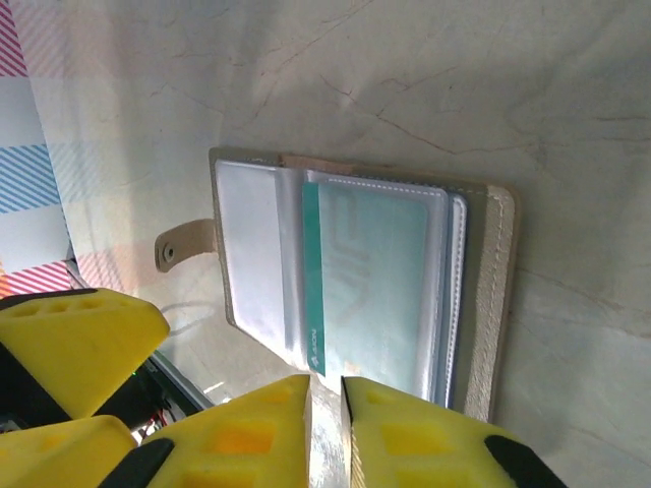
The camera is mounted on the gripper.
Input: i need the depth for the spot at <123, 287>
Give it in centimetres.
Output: Looks like 41.4 centimeters.
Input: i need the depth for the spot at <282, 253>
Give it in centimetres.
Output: Looks like 18.4 centimeters.
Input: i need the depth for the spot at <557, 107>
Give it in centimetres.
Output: Looks like 9.5 centimeters.
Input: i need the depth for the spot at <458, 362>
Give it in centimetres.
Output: Looks like 12.6 centimeters.
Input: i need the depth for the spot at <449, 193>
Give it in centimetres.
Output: Looks like 11.7 centimeters.
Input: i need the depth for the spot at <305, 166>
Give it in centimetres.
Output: Looks like 16.5 centimeters.
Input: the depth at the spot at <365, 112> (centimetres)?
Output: About 13.7 centimeters.
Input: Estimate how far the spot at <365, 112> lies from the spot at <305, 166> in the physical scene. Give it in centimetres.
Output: About 3.8 centimeters apart.
